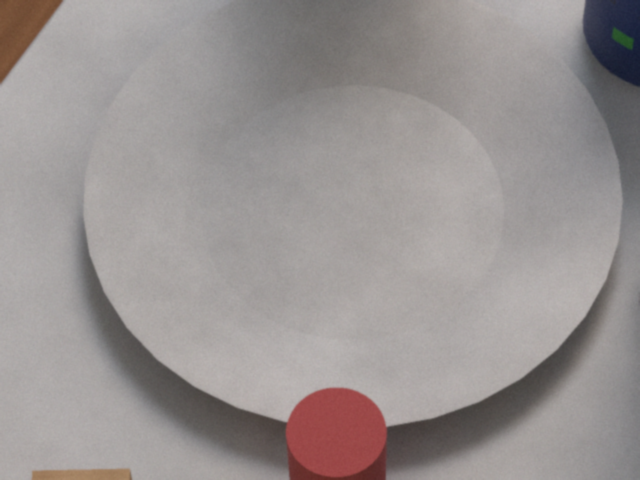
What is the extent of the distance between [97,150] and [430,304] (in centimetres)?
14.2

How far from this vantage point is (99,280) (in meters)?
0.84

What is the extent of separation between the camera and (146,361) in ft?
2.70

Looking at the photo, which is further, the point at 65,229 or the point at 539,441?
the point at 65,229

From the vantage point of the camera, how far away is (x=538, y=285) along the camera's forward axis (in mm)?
823

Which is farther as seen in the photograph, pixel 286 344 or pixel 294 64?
pixel 294 64

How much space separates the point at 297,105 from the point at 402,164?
0.05 metres

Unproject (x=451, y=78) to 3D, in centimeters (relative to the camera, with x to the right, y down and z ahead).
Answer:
(5.2, -6.4, 87.8)

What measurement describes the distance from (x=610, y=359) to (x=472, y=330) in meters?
0.05

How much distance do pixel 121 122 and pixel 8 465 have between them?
14.5cm

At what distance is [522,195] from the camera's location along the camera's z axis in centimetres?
85.0

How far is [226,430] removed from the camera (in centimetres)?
80.7

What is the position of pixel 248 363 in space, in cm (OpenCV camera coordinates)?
(-2.6, 4.5, 80.7)

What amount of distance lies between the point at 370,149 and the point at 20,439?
17.9 cm

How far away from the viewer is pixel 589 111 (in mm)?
857

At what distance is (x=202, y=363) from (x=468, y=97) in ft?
0.52

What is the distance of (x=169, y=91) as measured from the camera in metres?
0.87

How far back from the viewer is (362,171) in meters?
0.86

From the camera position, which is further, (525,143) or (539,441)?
(525,143)

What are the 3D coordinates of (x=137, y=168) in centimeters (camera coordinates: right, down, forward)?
(-7.0, -2.8, 85.3)

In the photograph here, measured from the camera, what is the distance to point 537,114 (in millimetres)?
863
